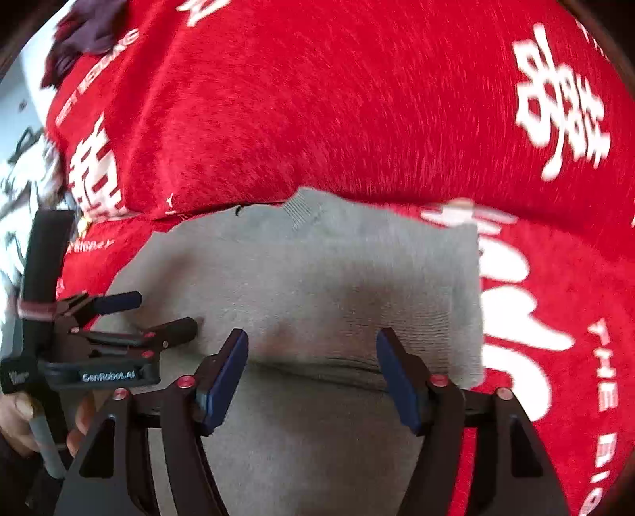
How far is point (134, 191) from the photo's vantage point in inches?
14.64

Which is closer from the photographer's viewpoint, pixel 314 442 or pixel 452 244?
pixel 314 442

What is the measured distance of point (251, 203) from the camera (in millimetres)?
337

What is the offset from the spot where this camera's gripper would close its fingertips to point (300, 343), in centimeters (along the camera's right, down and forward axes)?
(-0.9, 0.9, 2.2)

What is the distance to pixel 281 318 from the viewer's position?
169mm

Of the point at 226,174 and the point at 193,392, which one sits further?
the point at 226,174

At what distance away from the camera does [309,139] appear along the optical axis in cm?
23.2

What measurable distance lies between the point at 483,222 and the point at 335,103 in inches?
8.46

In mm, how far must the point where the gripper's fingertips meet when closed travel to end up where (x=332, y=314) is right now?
37

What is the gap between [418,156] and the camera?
0.697ft

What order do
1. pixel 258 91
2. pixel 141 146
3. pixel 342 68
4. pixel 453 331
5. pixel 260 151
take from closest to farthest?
pixel 453 331, pixel 342 68, pixel 258 91, pixel 260 151, pixel 141 146

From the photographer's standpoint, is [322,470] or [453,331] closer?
[322,470]

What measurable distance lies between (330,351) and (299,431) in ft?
0.179

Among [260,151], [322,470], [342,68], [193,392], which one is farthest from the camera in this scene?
[260,151]

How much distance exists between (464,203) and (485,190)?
0.035 meters

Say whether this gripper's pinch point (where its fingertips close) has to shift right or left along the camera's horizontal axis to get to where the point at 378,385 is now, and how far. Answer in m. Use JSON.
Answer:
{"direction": "right", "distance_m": 0.038}

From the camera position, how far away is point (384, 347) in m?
0.102

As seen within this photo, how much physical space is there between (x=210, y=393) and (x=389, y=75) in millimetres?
270

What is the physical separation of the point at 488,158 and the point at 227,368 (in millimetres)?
282

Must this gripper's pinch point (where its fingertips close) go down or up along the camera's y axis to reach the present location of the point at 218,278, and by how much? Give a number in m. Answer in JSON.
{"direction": "up", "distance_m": 0.029}

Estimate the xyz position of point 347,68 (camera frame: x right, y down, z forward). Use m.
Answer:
(0.034, -0.197, 0.176)

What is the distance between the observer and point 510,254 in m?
0.192

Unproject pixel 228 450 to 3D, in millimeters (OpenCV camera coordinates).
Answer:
(-54, 117, 120)

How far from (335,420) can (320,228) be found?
18.2 cm

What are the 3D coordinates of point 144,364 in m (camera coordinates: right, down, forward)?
(-0.088, 0.049, 0.099)

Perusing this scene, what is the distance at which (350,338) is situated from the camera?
0.146m

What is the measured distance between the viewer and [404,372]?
3.14 inches
